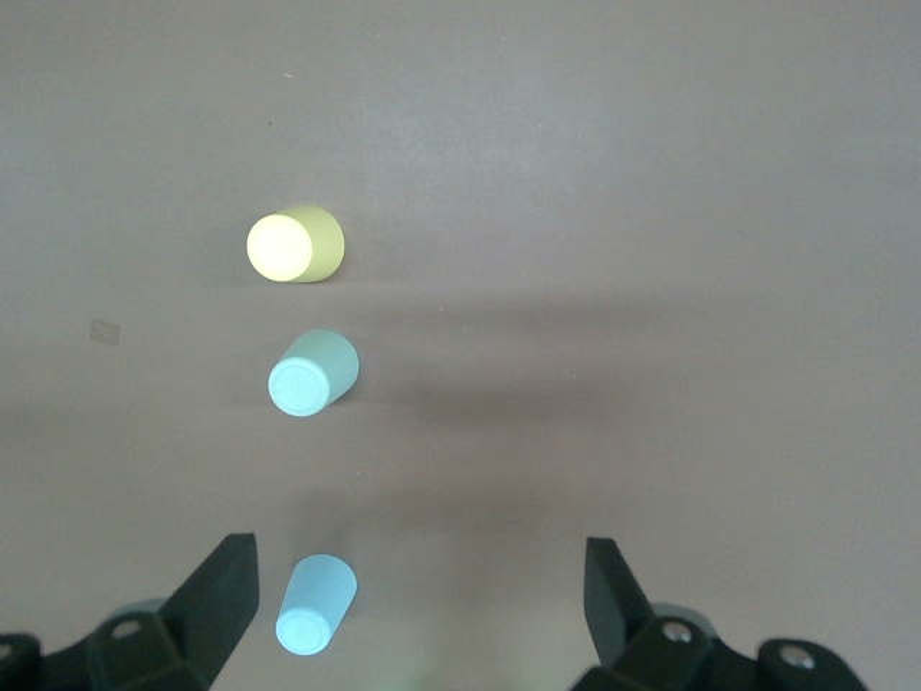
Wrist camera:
> What distance is the light blue cup at column 318, row 367 from the camera at? A rough figure will do.
50 cm
> The light blue cup at column 318, row 367 width? A rough figure will do.
6 cm
